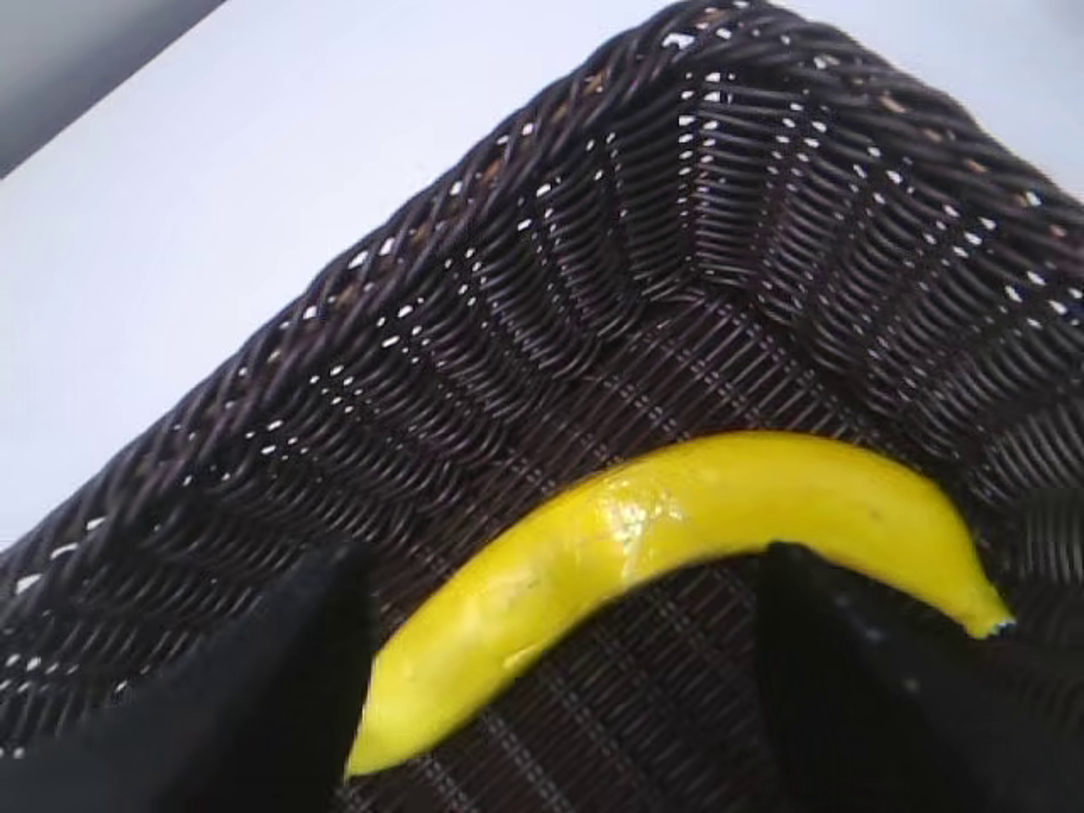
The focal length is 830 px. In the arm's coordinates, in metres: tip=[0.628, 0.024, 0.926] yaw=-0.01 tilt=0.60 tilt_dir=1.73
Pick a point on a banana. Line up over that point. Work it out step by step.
Banana: pixel (890, 529)
Spot straight below the gripper: (599, 593)
Offset right in the picture ≈ 0.076 m
Offset up in the picture ≈ 0.018 m
Picture right, in the arm's axes = (cos(yaw), sin(yaw)) = (cos(-0.01), sin(-0.01)) = (1.000, -0.010)
Picture up, in the arm's axes = (-sin(yaw), cos(yaw)) = (0.010, 1.000)
Move = offset right × picture right + offset up × picture up = 0.076 × (1.000, -0.010) + 0.018 × (0.010, 1.000) = (0.076, 0.017) m
Goal = tip + move = (0.628, 0.024) + (0.076, 0.017) = (0.704, 0.041) m
Length of the move = √(0.076² + 0.017²) = 0.078 m
Already lined up (within 0.02 m)? 0.078 ≥ 0.02, so no
